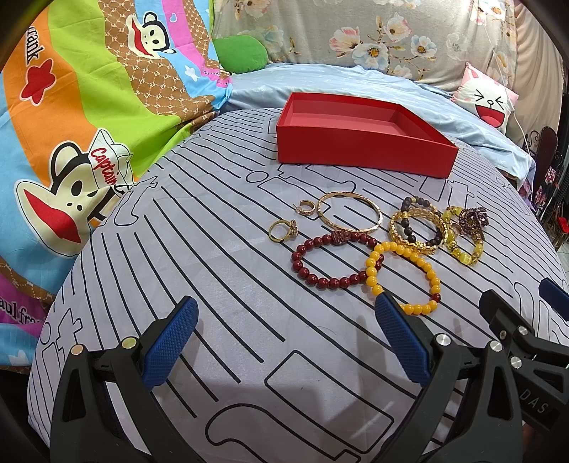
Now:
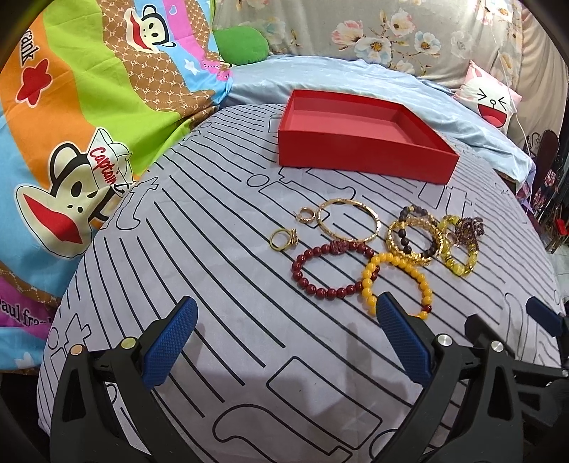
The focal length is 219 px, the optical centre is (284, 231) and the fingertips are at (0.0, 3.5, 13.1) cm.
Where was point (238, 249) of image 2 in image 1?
[237, 242]
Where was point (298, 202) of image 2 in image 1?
[298, 195]
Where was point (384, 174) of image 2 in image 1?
[384, 169]
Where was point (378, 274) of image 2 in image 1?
[383, 263]
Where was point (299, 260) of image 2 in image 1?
[299, 250]
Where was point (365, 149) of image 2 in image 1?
[364, 144]
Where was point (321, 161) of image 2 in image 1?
[320, 157]
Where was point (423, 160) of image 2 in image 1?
[423, 154]
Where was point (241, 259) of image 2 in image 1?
[239, 251]
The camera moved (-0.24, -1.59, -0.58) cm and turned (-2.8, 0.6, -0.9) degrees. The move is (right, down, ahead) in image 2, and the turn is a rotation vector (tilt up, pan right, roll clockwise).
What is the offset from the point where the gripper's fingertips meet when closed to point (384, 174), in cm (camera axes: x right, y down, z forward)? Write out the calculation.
Same point in image 1: (384, 169)
Lens distortion: large, but it has little effect on this depth
With the camera's turn undone = (384, 169) rotated by (2.8, -0.6, 0.9) degrees = (384, 159)
Shift in y = 159 - 174 = -15 px
Pixels from centre = 159 - 231 = -72 px
Depth = (focal length * move down - pixels from centre * move ahead) / shift = (219 * (-1.59) - (-72) * (-0.58)) / (-15) = (-348.21 - 41.76) / (-15) = -389.97 / (-15) = 26.0 cm
Right of the camera ≈ 13.0 cm
Down from the camera ≈ -7.5 cm
From the fingertips = (right, down, depth) - fingertips = (13.0, -7.5, 26.0) - (0.0, 3.5, 13.1) = (13.0, -11.0, 12.9) cm
Between the fingers? no
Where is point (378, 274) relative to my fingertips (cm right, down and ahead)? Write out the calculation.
Same point in image 1: (383, 263)
Lens distortion: small
With the camera's turn undone = (383, 263) rotated by (2.8, -0.6, 0.9) degrees = (379, 254)
Shift in y = 254 - 274 = -20 px
Pixels from centre = 254 - 231 = 23 px
Depth = (focal length * move down - pixels from centre * move ahead) / shift = (219 * (-1.59) - 23 * (-0.58)) / (-20) = (-348.21 - (-13.34)) / (-20) = -334.87 / (-20) = 16.7 cm
Right of the camera ≈ 7.8 cm
Down from the camera ≈ 3.6 cm
From the fingertips = (right, down, depth) - fingertips = (7.8, 3.6, 16.7) - (0.0, 3.5, 13.1) = (7.8, 0.1, 3.6) cm
Between the fingers? no
